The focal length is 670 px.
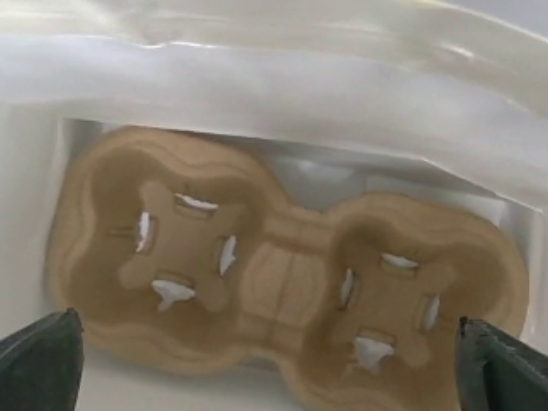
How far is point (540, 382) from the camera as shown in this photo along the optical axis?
100 millimetres

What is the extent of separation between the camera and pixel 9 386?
108 millimetres

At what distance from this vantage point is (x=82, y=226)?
30.3cm

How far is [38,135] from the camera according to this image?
316 millimetres
